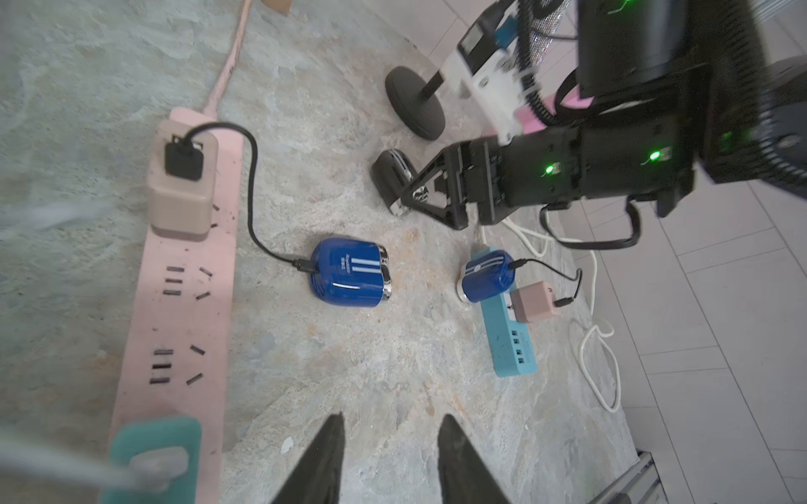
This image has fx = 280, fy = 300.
Is the blue shaver at (351, 280) more than 10 cm wide, edge to edge? True or false?
=> False
If I'm looking through this camera, how far away is the beige adapter at (180, 198)? Roughly is fine. Tell me briefly.
=> 13 cm from the camera.
What depth would a depth sensor at the camera report for the blue shaver at (351, 280)? Roughly is fine. Tell me briefly.
=> Looks like 23 cm.
Find the distance between the blue shaver at (351, 280) and the teal power strip at (508, 334). Roughly is fine. Tell me briefly.
=> 23 cm
